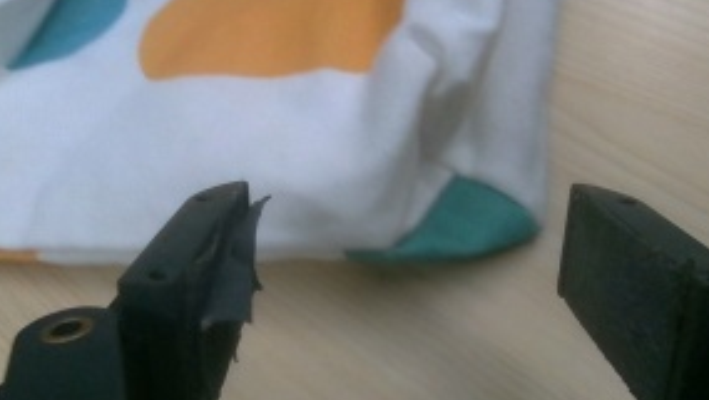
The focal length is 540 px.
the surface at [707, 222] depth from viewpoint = 6.0 inches
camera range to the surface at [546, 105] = 7.1 inches
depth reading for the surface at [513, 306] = 5.9 inches
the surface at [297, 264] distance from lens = 6.5 inches
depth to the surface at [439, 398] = 5.5 inches
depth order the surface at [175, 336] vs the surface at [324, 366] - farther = The surface at [324, 366]
